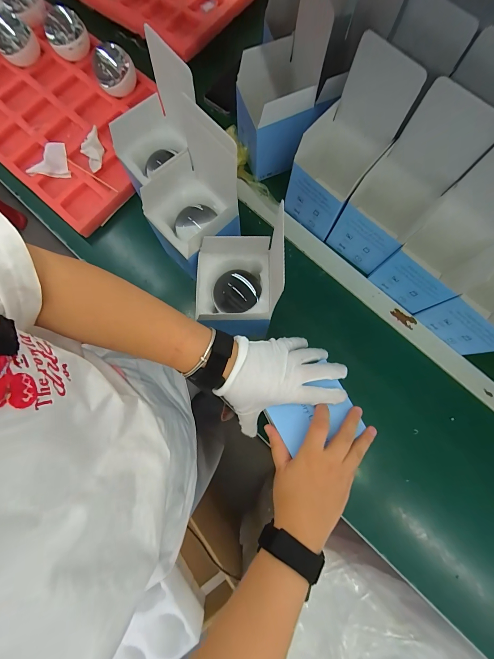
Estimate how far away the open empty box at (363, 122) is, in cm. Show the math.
Edge pixels: (399, 51), (296, 221)
True size ~ 32.0 cm
Size in the image = sqrt((399 - 296)**2 + (221 - 51)**2) = 199 px
Focal length ~ 280 px
Depth = focal length * true size / size in the image = 280 * 32.0 / 199 = 45.0 cm
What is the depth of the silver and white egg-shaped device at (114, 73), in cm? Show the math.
Edge pixels: (114, 43), (114, 97)
True size ~ 10.3 cm
Size in the image = 97 - 43 = 54 px
Depth = focal length * true size / size in the image = 280 * 10.3 / 54 = 53.4 cm
